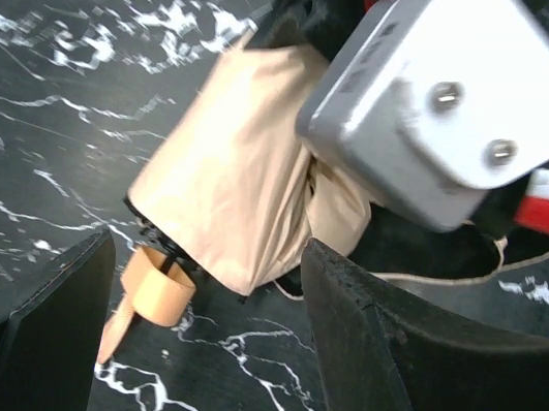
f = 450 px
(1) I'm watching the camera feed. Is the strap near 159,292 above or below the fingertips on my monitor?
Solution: below
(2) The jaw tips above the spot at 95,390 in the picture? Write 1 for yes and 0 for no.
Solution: 1
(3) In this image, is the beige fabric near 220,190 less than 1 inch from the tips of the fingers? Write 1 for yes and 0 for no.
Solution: 0
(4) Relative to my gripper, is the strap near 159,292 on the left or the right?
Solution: left
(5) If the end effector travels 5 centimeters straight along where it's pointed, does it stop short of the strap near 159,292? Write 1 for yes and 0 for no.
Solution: 0
